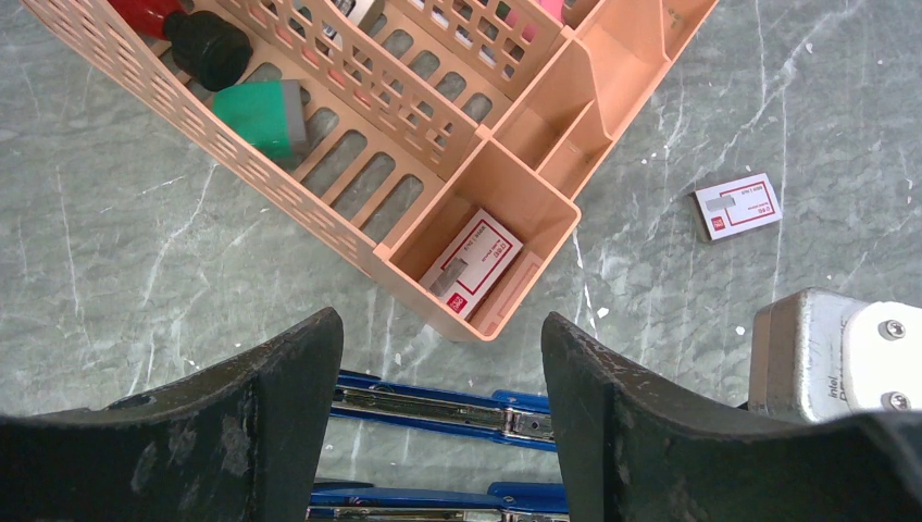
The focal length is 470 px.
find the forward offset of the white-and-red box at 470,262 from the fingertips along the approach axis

roughly 10.8 centimeters

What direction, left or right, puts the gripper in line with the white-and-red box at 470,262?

right

